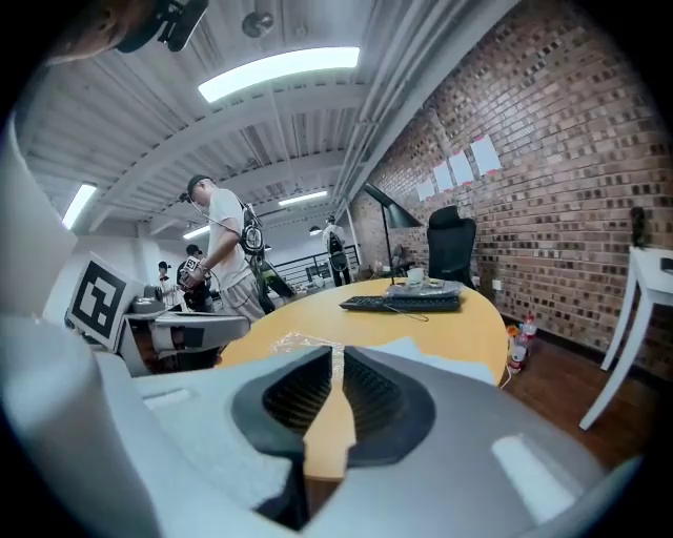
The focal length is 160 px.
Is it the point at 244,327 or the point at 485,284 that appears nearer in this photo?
the point at 244,327

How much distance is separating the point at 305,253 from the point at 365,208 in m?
2.20

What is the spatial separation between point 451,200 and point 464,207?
0.585 feet

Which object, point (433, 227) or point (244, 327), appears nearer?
point (244, 327)

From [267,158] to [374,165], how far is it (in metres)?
2.05

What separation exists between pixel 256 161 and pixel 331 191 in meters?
2.45

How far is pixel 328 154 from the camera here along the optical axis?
2811mm

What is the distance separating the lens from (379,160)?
8.279ft

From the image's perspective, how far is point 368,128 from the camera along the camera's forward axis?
5.940ft

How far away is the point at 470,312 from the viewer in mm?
375

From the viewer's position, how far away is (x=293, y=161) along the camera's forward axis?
8.938ft

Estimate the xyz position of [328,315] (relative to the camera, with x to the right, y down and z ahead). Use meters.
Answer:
(-0.041, 0.201, 0.650)

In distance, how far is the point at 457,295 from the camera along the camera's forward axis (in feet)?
1.44

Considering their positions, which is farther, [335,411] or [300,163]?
[300,163]

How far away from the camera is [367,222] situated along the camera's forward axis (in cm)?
399.2

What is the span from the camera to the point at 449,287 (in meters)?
0.46

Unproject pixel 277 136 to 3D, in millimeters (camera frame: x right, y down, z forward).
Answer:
(-979, -2110, 2007)

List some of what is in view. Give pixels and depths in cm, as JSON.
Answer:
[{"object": "slipper", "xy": [469, 369], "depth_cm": 19.6}]
